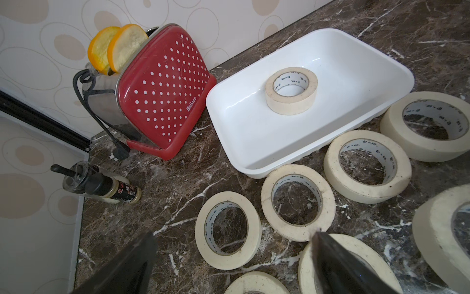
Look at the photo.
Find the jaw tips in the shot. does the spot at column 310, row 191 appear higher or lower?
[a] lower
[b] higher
b
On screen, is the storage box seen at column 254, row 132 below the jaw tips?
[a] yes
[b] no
b
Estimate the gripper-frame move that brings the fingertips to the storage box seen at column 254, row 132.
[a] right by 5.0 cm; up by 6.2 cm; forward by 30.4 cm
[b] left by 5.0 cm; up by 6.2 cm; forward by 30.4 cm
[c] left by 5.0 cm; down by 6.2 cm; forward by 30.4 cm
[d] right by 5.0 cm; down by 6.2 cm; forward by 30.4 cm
d
